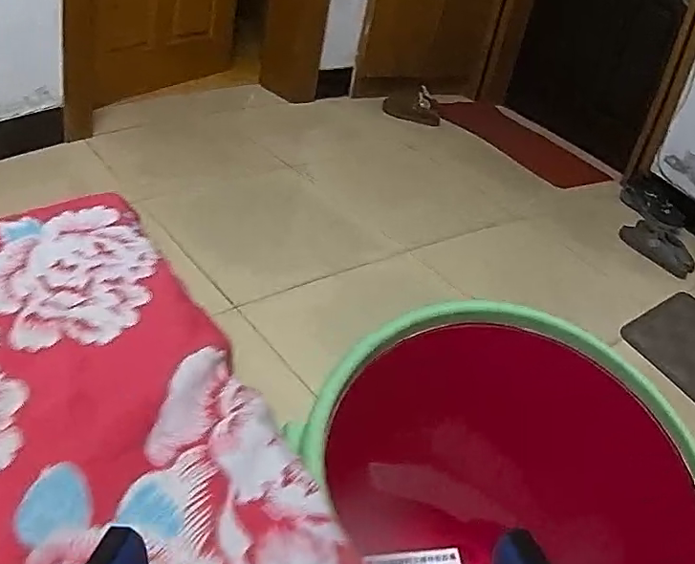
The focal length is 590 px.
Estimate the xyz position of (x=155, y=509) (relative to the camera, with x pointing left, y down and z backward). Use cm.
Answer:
(7.4, 8.5, -20.5)

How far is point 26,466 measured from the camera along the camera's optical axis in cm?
20.6

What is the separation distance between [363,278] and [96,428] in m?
1.108

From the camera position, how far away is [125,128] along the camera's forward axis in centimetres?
181.9

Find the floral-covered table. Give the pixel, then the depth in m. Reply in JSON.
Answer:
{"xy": [162, 516], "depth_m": 0.203}

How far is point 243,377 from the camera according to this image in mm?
1021

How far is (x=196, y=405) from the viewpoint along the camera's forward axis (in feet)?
0.817

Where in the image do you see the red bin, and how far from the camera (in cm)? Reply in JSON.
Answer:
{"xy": [511, 459], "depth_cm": 40.5}

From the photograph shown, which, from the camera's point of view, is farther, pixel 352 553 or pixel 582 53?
pixel 582 53

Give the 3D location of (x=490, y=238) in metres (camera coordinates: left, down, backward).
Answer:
(-0.395, -0.127, -1.600)

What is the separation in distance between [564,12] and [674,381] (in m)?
1.874

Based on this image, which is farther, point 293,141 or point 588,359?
point 293,141

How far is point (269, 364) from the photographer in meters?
1.058

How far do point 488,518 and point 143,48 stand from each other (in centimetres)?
208.9

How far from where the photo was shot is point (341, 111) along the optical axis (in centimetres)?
220.8

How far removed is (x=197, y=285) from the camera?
1210 millimetres

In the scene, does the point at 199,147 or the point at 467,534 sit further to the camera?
the point at 199,147

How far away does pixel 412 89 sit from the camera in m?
2.522

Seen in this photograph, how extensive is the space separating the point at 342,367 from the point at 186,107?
76.34 inches
